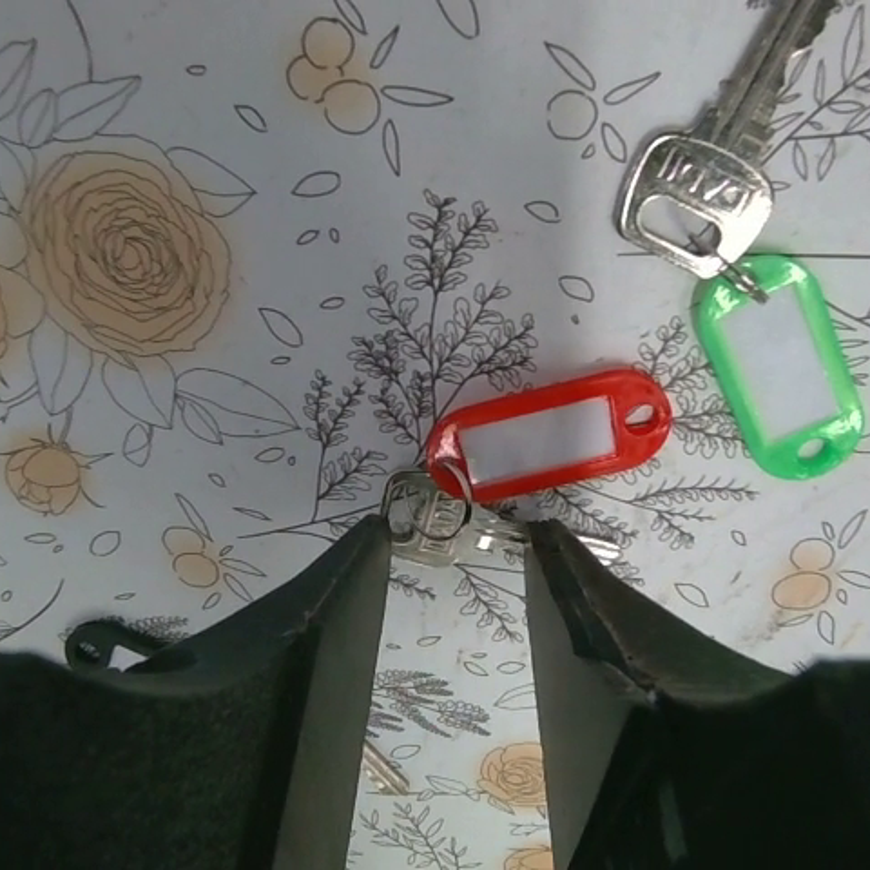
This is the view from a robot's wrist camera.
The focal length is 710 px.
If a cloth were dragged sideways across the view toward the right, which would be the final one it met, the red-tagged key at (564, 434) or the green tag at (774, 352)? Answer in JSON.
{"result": "the green tag"}
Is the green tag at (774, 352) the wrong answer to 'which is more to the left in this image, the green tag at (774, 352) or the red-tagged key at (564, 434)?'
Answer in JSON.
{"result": "yes"}
